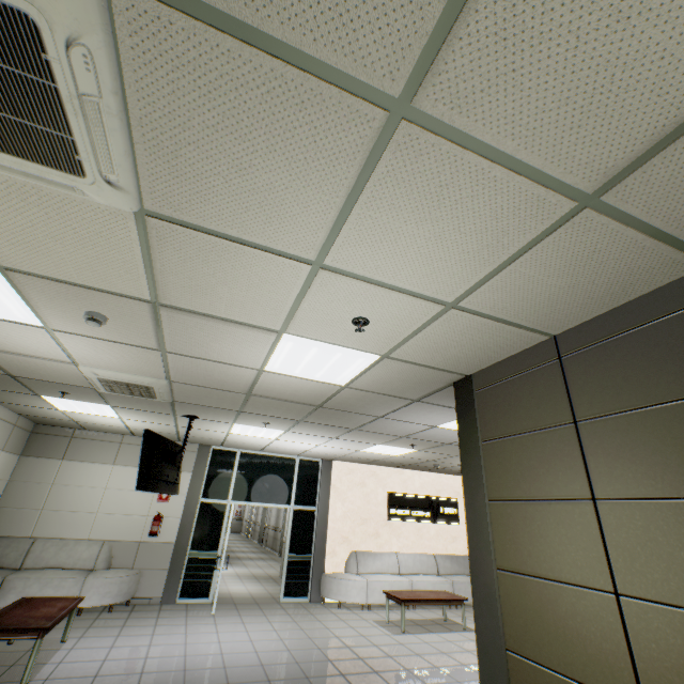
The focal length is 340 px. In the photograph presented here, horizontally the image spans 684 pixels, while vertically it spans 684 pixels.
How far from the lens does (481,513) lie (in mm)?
2990

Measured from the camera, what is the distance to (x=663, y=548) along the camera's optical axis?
1.84 m

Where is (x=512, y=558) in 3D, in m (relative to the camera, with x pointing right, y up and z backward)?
(1.32, -1.68, -2.65)

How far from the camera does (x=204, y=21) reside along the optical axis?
1.10m

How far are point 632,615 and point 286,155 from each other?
3.00 meters

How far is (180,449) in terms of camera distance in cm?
618

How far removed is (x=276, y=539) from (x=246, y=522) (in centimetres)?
1149

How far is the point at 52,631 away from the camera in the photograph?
5.37m

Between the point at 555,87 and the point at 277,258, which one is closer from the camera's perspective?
the point at 555,87

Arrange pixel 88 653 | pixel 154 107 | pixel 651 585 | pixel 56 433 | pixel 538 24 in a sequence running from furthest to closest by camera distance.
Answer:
1. pixel 56 433
2. pixel 88 653
3. pixel 651 585
4. pixel 154 107
5. pixel 538 24

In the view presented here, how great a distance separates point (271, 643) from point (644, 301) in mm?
6804

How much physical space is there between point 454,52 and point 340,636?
7.89m

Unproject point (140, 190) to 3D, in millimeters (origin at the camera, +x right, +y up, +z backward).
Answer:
(-1014, 761, -1722)

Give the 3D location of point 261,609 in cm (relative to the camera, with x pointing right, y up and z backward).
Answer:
(-173, -572, -731)

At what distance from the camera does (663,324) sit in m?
2.07

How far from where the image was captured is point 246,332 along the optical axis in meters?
3.02

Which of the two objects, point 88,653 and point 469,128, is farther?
point 88,653

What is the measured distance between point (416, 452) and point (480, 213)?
6.95 m

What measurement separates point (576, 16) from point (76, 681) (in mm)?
6859

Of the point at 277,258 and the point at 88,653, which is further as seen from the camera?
the point at 88,653

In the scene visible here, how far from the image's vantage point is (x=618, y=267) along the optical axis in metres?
1.98

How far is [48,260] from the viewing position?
226 cm

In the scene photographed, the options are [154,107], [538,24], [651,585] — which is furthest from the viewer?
[651,585]
